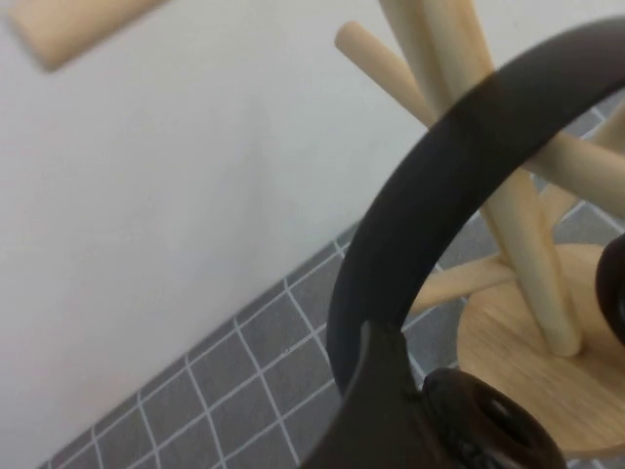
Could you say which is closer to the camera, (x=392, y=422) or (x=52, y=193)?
(x=392, y=422)

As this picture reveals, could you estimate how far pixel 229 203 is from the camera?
38.9cm

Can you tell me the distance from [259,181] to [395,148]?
0.102 m

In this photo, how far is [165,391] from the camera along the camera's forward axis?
0.473 metres

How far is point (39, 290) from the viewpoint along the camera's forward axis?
0.375m

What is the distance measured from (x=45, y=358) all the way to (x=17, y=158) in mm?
165

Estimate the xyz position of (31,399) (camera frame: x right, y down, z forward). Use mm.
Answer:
(-202, 115, 439)

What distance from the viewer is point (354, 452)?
0.232ft

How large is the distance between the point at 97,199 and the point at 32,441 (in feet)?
0.780

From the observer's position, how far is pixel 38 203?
0.334 metres

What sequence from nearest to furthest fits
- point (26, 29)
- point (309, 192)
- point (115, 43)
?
1. point (26, 29)
2. point (115, 43)
3. point (309, 192)

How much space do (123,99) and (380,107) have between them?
6.35 inches

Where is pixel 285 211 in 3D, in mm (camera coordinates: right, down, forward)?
(-14, -22, 414)

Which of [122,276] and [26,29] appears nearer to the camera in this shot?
[26,29]

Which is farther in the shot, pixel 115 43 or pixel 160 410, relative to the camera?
pixel 160 410

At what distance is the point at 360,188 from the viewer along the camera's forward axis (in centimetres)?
42.8

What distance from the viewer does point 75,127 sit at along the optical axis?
1.028 ft

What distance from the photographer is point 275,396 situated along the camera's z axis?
0.422 metres

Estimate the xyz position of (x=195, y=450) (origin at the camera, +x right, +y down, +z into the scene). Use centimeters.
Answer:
(-8.0, 15.2, 43.3)

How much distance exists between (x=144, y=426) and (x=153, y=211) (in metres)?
0.194

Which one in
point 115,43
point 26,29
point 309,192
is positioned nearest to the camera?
point 26,29

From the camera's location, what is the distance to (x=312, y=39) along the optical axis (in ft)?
1.090

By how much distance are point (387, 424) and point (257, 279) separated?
0.371 m
